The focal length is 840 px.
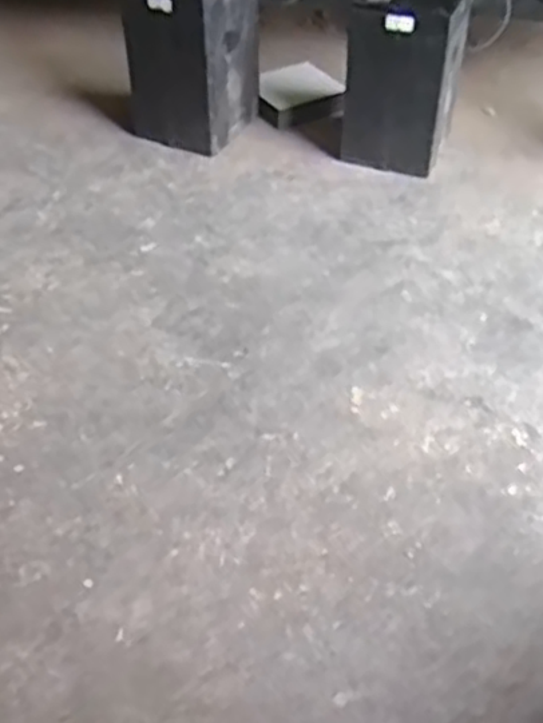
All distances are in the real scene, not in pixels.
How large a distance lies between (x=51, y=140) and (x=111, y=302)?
1.417 ft

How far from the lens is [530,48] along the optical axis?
5.449 ft

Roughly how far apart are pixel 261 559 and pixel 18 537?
249 millimetres

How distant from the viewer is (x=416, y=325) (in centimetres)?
109.8

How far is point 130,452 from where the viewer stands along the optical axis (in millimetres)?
947

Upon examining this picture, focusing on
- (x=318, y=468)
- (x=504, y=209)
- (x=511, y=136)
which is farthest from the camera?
(x=511, y=136)

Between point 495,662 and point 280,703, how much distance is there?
0.202m

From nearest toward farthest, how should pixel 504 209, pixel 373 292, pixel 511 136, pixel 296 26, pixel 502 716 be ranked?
pixel 502 716 < pixel 373 292 < pixel 504 209 < pixel 511 136 < pixel 296 26

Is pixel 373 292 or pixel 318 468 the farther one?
pixel 373 292

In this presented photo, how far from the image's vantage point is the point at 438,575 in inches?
32.38

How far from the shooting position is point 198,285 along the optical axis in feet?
3.833

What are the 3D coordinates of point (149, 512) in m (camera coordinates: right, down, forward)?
(-0.130, 0.161, 0.885)

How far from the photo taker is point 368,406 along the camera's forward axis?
993 mm

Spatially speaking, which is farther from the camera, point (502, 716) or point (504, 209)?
point (504, 209)

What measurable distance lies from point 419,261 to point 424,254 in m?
0.019

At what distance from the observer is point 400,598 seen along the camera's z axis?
80.4cm

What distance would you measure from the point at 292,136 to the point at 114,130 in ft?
0.989

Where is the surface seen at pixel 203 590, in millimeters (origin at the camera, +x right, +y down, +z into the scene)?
(-66, 224, 811)

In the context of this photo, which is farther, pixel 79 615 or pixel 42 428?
pixel 42 428

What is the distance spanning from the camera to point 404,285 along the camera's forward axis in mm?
1158

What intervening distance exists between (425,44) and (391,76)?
7.0cm

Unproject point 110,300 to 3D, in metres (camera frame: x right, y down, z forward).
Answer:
(-0.218, -0.083, 1.142)

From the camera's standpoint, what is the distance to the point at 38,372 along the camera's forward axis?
3.408 feet
